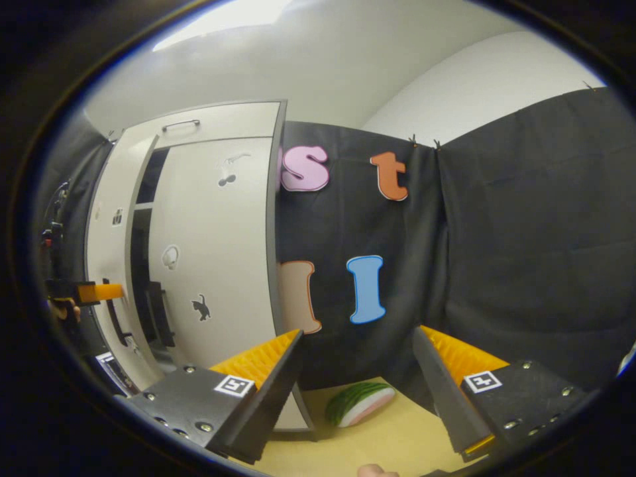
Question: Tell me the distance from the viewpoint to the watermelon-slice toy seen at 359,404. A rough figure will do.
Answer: 491 mm

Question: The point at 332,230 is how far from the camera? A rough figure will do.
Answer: 797 mm

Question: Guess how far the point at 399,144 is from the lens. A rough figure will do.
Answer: 933 mm

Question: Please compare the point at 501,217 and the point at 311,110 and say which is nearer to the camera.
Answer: the point at 501,217

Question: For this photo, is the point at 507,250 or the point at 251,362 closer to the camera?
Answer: the point at 251,362

